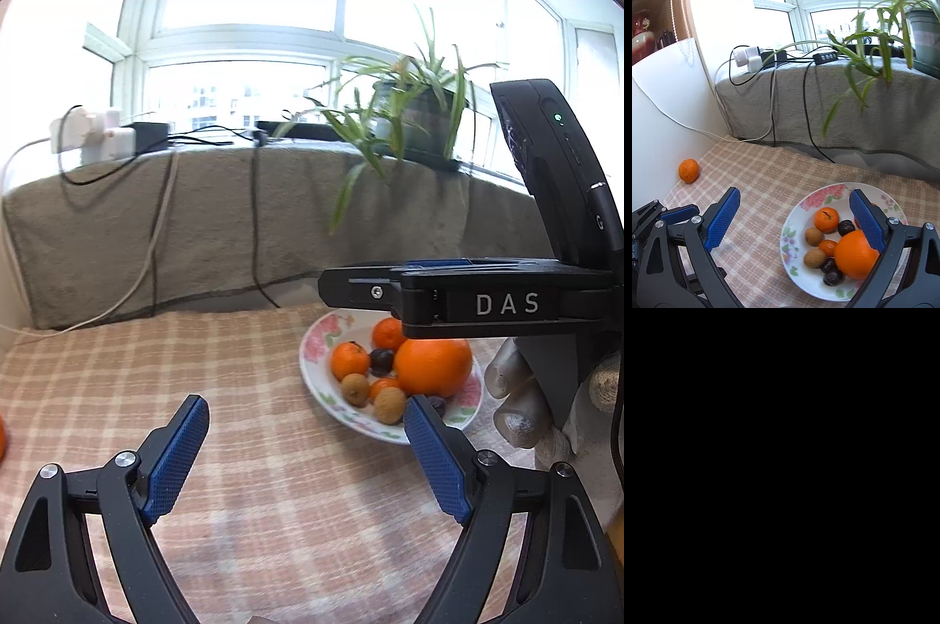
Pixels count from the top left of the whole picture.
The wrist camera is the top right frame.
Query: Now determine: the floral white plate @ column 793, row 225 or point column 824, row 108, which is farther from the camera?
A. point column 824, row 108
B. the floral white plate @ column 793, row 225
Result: A.
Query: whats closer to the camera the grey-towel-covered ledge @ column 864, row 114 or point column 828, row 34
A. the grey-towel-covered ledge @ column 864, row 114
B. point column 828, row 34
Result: B.
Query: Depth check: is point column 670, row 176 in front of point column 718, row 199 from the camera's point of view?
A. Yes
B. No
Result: B.
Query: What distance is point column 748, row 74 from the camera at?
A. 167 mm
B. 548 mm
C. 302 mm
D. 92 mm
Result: C.
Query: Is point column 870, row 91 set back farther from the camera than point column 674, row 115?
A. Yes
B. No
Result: B.
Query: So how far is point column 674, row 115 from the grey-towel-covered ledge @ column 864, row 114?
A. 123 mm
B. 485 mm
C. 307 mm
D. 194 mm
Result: B.
